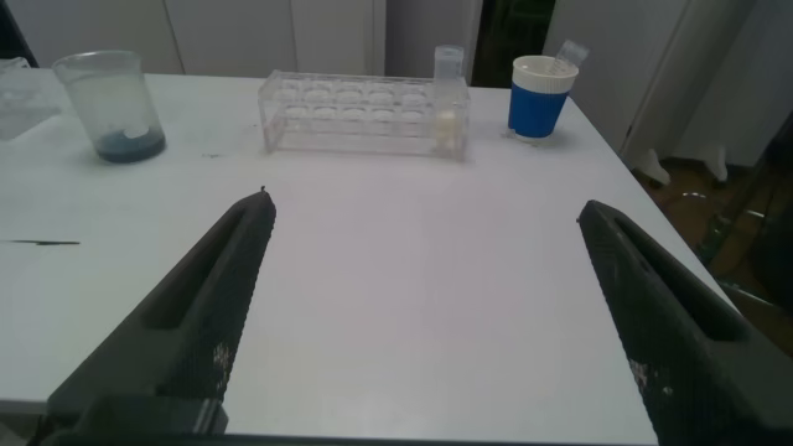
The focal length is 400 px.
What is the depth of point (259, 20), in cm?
127.2
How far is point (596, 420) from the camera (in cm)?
24.6
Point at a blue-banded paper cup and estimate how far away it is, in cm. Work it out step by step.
Pixel: (540, 88)
Edges: (539, 138), (546, 56)
Size in pixels = √((546 - 539)² + (138 - 56)²) = 82 px
Real size ≈ 10.2 cm
Distance = focal length × real size / size in pixels = 400 × 10.2 / 82 = 49.8 cm
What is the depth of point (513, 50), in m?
2.411
